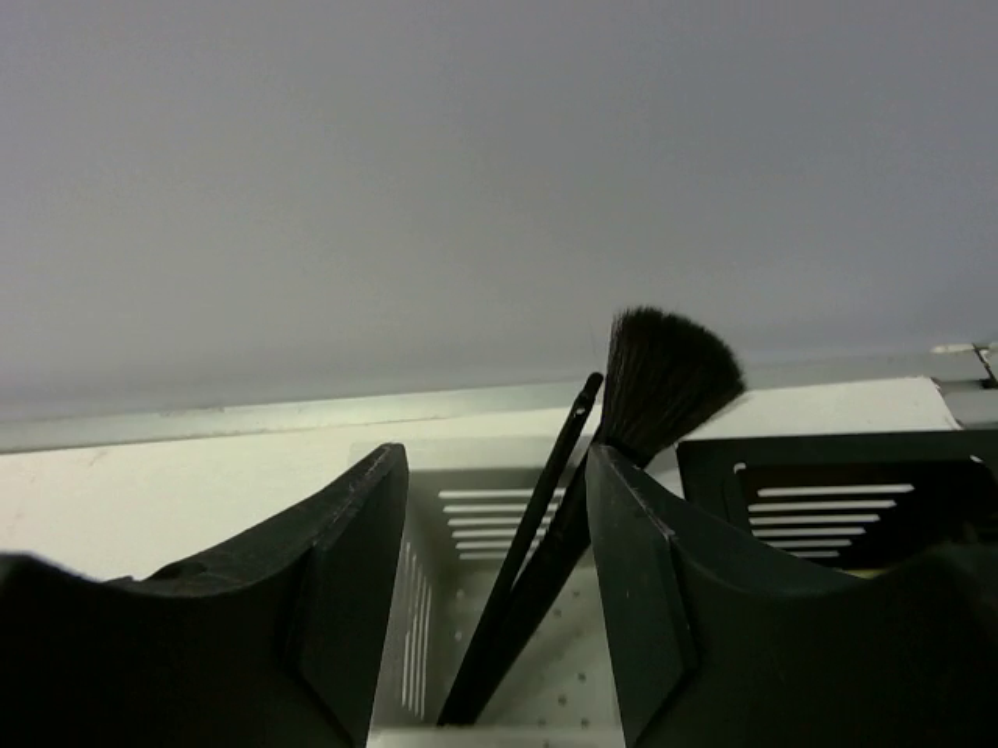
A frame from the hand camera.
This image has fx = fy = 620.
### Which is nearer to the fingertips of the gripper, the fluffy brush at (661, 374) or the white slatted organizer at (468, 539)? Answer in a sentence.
The hand is nearer to either the fluffy brush at (661, 374) or the white slatted organizer at (468, 539), and that one is the fluffy brush.

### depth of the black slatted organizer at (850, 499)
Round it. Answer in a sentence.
Judging by eye, the black slatted organizer at (850, 499) is 21 cm from the camera.

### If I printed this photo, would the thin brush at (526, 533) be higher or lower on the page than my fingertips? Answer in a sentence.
The thin brush at (526, 533) is lower in the photo.

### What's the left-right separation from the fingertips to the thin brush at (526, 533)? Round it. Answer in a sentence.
The side offset from the fingertips to the thin brush at (526, 533) works out to 1 cm right.

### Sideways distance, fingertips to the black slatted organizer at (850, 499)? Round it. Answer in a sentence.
The lateral move that lines the hand up with the black slatted organizer at (850, 499) is 12 cm right.

